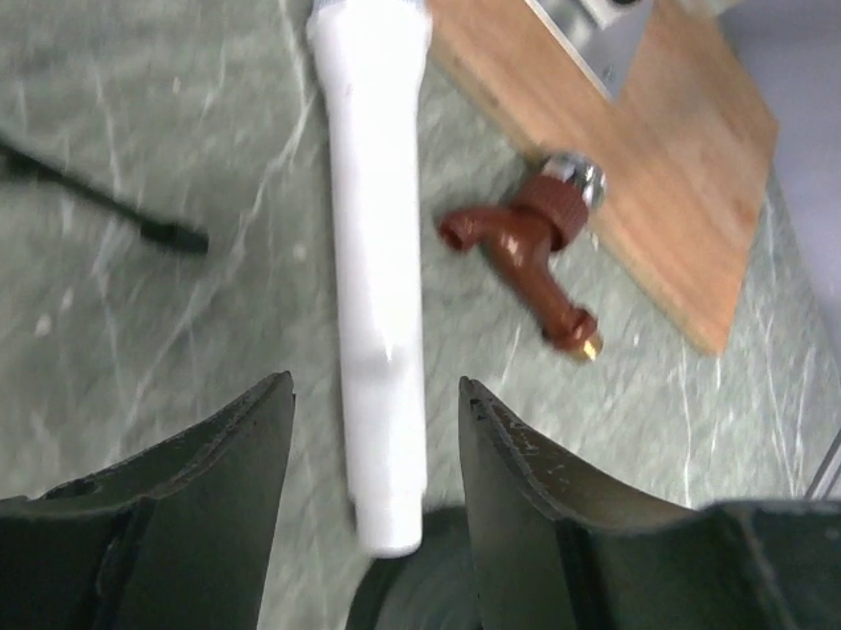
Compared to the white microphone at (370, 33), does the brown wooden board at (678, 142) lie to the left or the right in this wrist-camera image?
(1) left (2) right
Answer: (2)
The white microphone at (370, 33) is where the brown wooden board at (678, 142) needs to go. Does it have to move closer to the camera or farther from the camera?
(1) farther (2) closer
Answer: (2)
